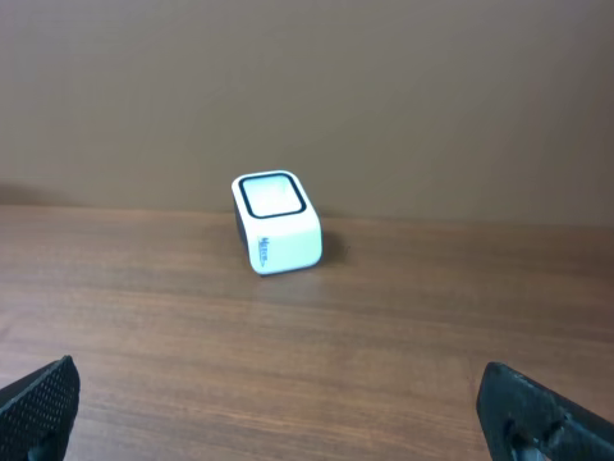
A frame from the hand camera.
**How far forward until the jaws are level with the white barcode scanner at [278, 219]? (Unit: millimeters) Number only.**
375

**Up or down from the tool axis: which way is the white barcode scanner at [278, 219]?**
down

